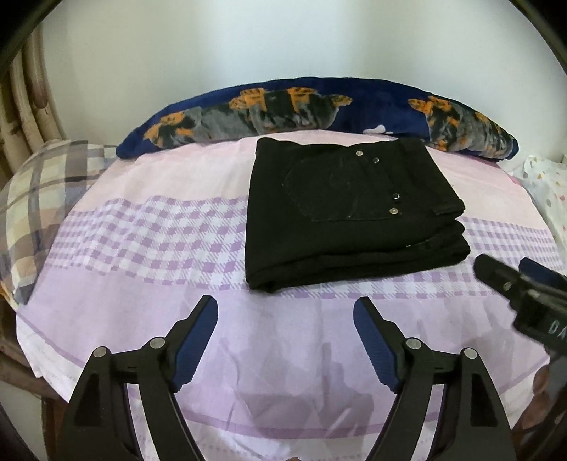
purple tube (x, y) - no purple tube in view
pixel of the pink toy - not in the image
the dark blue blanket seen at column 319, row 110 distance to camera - 0.364 metres
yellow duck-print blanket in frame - no
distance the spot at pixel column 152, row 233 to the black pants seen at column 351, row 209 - 0.249 metres
